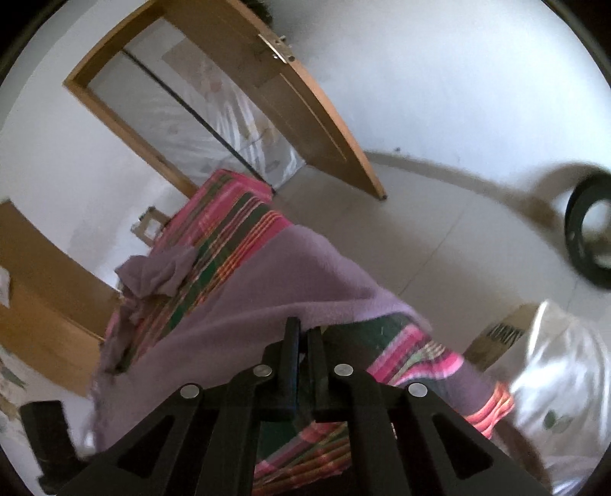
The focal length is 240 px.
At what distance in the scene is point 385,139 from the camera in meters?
1.125

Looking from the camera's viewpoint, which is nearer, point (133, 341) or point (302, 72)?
point (133, 341)

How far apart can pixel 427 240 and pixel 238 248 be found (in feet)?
2.796

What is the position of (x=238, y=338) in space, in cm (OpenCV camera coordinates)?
(-5.2, 5.9, 17.3)

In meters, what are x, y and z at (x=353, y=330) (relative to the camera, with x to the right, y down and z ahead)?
(0.028, 0.039, 0.129)

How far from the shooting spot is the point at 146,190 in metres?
1.258

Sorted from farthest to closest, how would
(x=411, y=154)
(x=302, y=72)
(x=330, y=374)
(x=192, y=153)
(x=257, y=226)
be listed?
(x=192, y=153), (x=411, y=154), (x=302, y=72), (x=257, y=226), (x=330, y=374)

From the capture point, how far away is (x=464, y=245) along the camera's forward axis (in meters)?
0.766

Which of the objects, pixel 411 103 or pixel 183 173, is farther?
pixel 183 173

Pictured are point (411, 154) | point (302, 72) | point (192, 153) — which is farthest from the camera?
point (192, 153)

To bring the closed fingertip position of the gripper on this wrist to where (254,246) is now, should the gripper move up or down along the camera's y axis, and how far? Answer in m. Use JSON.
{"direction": "up", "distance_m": 0.054}

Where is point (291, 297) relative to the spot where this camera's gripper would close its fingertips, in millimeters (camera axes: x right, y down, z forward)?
(-11, -10, 42)

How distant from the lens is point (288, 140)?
176.0 centimetres

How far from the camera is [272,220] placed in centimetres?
26.3

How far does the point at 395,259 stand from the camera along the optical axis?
947mm

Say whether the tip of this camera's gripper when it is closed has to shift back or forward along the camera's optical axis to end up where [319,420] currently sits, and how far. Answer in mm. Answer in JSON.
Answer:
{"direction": "back", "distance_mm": 64}

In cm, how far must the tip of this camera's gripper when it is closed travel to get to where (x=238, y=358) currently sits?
7.0

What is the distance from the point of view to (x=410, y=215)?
1000 mm

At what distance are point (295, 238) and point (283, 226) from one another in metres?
0.044

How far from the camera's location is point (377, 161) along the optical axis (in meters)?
1.318

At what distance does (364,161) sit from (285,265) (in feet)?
3.223

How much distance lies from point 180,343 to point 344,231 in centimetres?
108.4

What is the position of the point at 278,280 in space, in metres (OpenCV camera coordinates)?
(-0.021, 0.015, 0.188)

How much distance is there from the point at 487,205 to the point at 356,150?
0.635 meters

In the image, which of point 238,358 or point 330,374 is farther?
point 238,358

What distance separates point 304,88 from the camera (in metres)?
0.764

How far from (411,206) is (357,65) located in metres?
0.711
